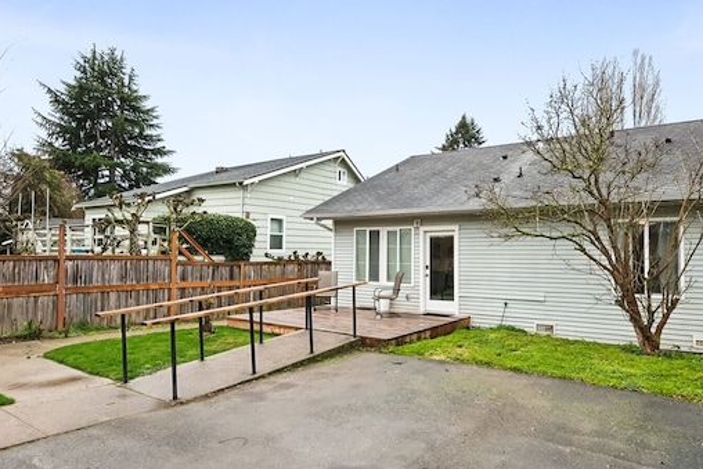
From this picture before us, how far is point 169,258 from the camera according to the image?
1054cm

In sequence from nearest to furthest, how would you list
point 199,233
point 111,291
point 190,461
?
point 190,461 < point 111,291 < point 199,233

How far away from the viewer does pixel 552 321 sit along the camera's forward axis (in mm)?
8398

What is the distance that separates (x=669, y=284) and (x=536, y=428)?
433 cm

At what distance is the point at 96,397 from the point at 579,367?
6.01 metres

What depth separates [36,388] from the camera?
5.48 m

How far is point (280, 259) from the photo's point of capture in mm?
13470

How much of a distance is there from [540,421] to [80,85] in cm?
3463

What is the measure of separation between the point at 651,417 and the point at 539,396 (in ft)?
3.57

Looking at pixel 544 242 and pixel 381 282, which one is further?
pixel 381 282

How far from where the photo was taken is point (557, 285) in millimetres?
8382

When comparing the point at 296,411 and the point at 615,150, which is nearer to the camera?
the point at 296,411

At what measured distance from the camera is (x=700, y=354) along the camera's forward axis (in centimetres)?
687

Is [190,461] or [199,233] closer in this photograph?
[190,461]

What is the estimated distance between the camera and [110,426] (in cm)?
426

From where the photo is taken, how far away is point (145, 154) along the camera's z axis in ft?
107

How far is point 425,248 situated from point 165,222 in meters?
7.73

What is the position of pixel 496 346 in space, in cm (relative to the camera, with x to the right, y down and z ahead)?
(242, 187, 730)

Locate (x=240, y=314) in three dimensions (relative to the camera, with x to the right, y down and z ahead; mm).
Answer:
(-2469, 1814, 10262)

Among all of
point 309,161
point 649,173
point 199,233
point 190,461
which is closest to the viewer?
point 190,461

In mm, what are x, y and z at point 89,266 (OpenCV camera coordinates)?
(-5201, 657, 9421)

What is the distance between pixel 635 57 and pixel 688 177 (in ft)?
56.0

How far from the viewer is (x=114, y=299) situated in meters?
9.72
